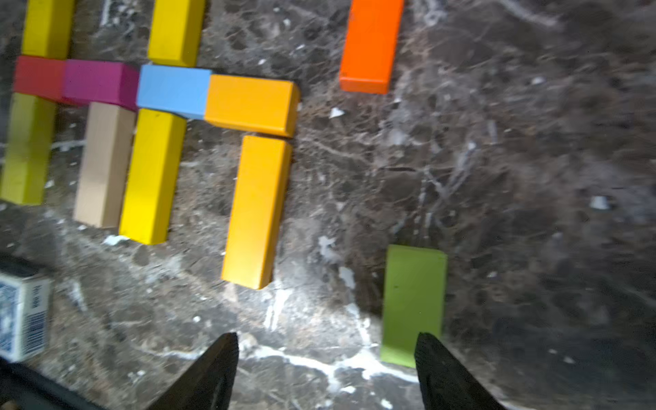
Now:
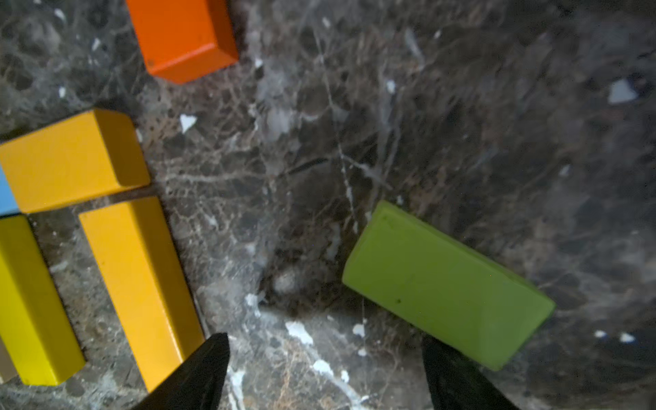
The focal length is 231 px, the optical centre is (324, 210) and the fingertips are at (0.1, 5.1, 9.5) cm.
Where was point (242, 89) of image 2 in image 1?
[380, 109]
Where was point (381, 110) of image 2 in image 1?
[460, 156]
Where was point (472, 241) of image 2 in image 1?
[490, 256]
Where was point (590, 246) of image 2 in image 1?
[559, 288]
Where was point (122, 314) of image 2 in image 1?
[236, 211]
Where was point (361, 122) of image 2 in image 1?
[446, 158]
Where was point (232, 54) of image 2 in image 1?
[386, 89]
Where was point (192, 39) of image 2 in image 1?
[374, 73]
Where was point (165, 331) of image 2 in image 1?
[260, 243]
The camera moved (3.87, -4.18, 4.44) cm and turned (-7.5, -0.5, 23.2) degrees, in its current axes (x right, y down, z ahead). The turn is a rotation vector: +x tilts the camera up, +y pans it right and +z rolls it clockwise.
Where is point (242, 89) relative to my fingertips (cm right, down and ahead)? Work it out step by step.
Same point in image 1: (380, 109)
Lens distortion: small
With the camera's turn undone = (380, 109) rotated by (7.5, 0.5, -23.2) degrees = (332, 55)
Shift in x = 332 − 242 = 90 px
Pixels from centre = 332 − 324 = 8 px
Depth = (focal length × move right − pixels from centre × move ahead) / shift = (231 × 3.87 − 8 × 4.44) / 90 = (893.97 − 35.52) / 90 = 858.45 / 90 = 9.5 cm
Right of the camera ≈ -3.4 cm
Down from the camera ≈ -4.7 cm
Offset = (right, down, depth) − fingertips = (-3.4, -4.7, 9.5) − (0.1, 5.1, 9.5) = (-3.5, -9.8, 0.0) cm
Would the fingertips close on that exact spot? no
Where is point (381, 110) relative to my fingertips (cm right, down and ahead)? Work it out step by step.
Same point in image 1: (460, 156)
Lens distortion: small
With the camera's turn undone = (460, 156) rotated by (7.5, 0.5, -23.2) degrees = (430, 70)
Shift in x = 430 − 381 = 49 px
Pixels from centre = 430 − 324 = 106 px
Depth = (focal length × move right − pixels from centre × move ahead) / shift = (231 × 3.87 − 106 × 4.44) / 49 = (893.97 − 470.64) / 49 = 423.33 / 49 = 8.6 cm
Right of the camera ≈ 2.1 cm
Down from the camera ≈ -3.5 cm
Offset = (right, down, depth) − fingertips = (2.1, -3.5, 8.6) − (0.1, 5.1, 9.5) = (2.0, -8.6, -0.9) cm
Would the fingertips close on that exact spot? no
